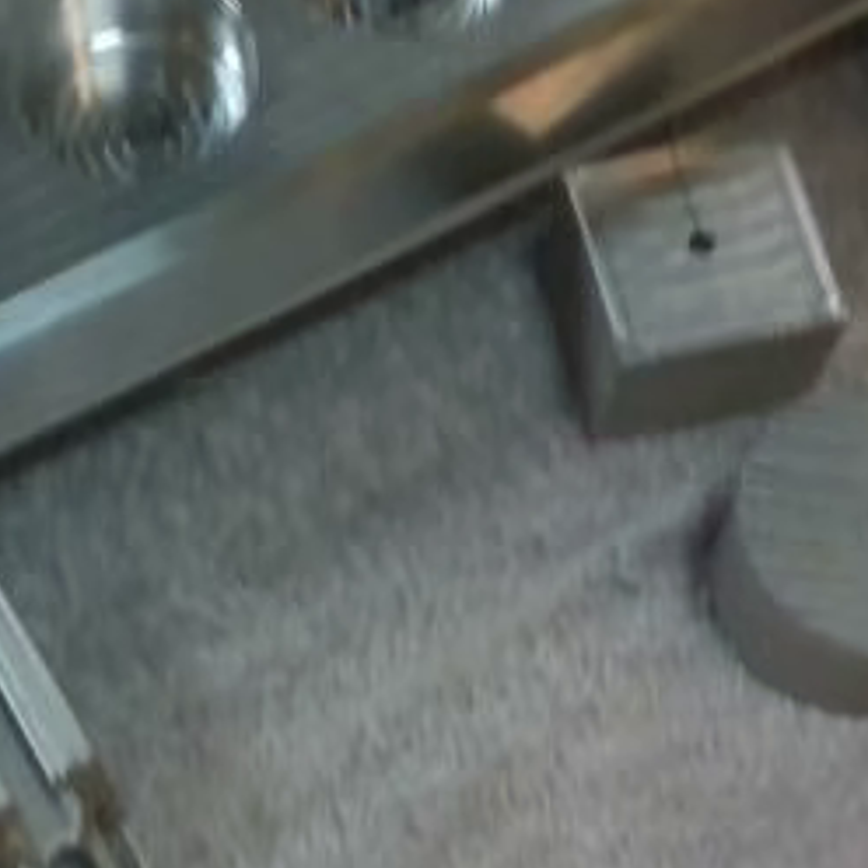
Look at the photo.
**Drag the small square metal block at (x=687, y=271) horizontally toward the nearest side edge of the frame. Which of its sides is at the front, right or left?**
Right

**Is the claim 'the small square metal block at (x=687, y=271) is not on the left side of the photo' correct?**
Yes

